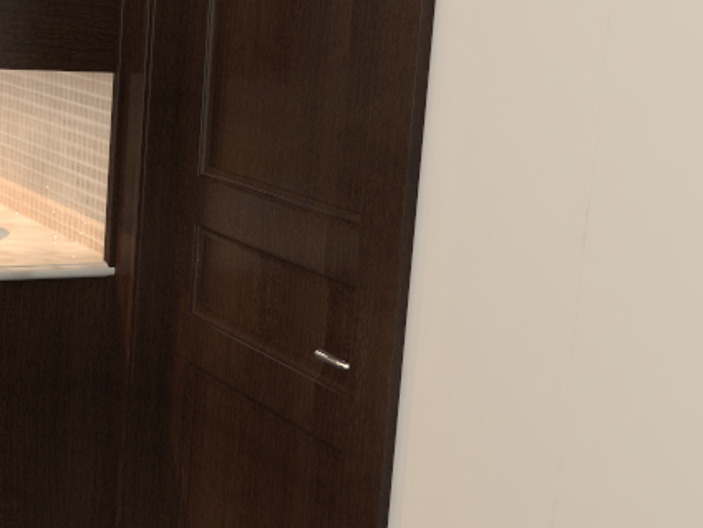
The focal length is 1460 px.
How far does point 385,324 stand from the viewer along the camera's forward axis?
236cm

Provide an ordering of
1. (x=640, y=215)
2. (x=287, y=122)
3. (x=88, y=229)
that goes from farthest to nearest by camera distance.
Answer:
(x=88, y=229), (x=287, y=122), (x=640, y=215)

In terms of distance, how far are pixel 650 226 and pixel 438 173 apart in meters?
0.46

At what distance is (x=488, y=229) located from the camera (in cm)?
217

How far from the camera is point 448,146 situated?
2242 millimetres

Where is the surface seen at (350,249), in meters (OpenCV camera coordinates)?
(0.00, -0.03, 2.62)

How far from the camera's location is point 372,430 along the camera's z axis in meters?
2.43

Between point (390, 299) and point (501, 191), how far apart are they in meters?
0.30

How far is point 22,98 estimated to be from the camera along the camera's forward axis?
378 centimetres

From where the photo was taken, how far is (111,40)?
321 cm

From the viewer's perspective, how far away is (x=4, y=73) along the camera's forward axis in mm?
3891

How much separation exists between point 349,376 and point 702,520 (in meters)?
0.79

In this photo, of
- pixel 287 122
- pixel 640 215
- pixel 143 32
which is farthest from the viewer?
pixel 143 32

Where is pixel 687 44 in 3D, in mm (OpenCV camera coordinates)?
(409, -269, 1823)

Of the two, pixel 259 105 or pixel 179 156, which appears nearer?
pixel 259 105

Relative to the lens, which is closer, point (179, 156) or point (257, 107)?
point (257, 107)

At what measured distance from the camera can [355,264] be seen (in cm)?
261

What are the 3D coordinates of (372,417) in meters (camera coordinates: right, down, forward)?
(0.03, 0.25, 2.43)

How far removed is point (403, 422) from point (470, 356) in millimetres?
213

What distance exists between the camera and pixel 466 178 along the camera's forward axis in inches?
86.9

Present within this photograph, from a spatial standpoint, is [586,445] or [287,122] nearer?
[586,445]

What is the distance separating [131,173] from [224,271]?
1.10 ft

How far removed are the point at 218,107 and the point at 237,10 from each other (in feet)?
0.70
